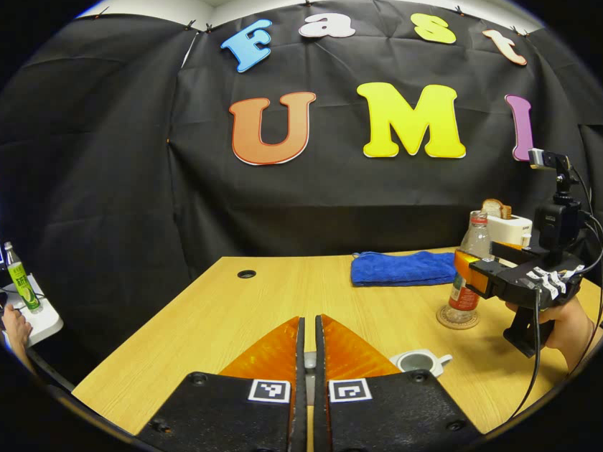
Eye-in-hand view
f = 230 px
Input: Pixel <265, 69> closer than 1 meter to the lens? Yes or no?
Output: yes
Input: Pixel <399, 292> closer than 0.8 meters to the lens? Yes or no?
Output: yes
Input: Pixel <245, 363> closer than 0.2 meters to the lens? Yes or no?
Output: yes
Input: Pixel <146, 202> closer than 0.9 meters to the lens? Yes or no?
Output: yes
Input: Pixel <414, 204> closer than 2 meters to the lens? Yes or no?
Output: yes
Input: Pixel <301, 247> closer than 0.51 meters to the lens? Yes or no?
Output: no
